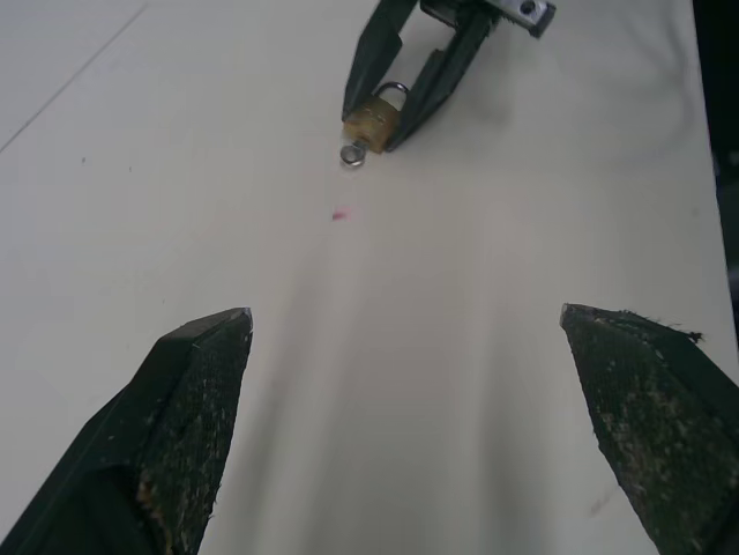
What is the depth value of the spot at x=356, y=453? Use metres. about 0.156 m
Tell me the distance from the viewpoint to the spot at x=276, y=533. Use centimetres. about 14.3 cm
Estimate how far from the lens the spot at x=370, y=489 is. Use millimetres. about 149 mm
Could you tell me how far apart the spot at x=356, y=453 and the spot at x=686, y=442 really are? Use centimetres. about 11.0 cm
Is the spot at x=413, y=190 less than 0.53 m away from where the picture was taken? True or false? true
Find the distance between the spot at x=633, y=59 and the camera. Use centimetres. about 25.3 cm
